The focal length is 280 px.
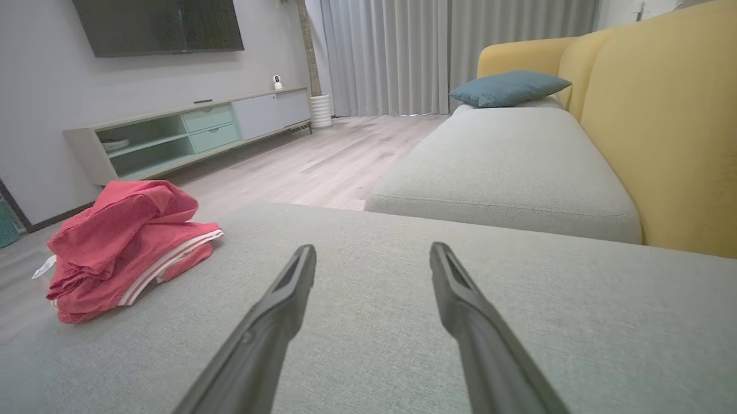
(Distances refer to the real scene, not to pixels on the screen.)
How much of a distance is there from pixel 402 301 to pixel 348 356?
0.079 metres

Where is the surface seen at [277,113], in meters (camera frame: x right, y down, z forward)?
(-0.872, -1.113, 2.688)

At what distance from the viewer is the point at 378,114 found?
390.0 centimetres

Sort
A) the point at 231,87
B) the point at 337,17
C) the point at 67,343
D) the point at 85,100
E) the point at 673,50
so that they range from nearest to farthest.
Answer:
the point at 67,343 → the point at 673,50 → the point at 85,100 → the point at 231,87 → the point at 337,17

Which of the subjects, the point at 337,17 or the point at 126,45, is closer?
the point at 126,45

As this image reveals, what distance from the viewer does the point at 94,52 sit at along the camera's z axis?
5.401ft

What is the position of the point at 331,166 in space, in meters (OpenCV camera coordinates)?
(-0.268, -0.458, 2.035)

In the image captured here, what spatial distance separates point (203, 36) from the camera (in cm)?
222.5

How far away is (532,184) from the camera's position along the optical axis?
57.0 cm

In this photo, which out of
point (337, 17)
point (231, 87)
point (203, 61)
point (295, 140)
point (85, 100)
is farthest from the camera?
point (337, 17)

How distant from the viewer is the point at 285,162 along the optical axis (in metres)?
2.282

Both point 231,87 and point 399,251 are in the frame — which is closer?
point 399,251

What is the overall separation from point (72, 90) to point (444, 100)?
3.367m

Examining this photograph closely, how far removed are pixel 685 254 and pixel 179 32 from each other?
292.7 cm

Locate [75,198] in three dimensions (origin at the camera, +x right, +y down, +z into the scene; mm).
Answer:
(-1877, -202, 1739)

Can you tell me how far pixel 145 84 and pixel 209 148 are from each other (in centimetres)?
60.3

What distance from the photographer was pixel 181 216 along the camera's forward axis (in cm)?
41.7

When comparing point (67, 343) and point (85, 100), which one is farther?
point (85, 100)

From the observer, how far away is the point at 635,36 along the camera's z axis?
0.751 metres

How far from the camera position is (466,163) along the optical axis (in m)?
0.688

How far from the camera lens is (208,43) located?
7.435 feet

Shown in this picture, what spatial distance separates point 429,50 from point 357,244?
3.642m

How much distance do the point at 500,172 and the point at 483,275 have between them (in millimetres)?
399
